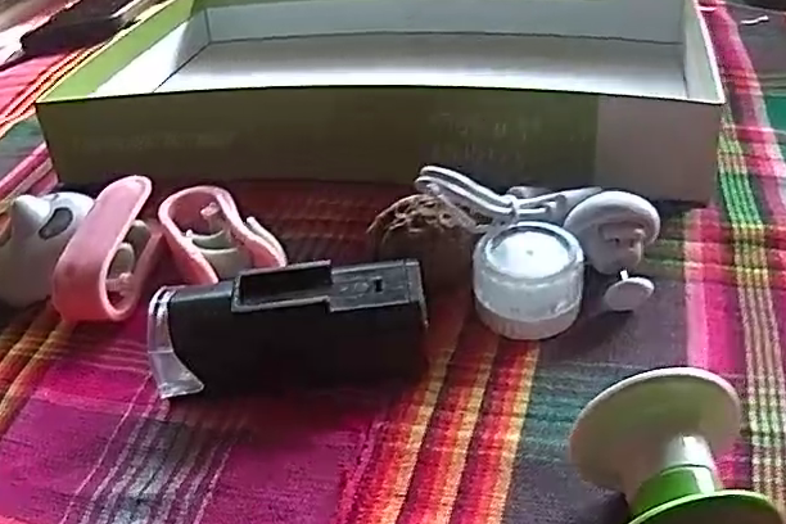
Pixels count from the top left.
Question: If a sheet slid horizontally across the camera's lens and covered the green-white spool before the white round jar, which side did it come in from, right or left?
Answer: Right.

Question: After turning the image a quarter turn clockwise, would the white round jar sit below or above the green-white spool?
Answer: Above.

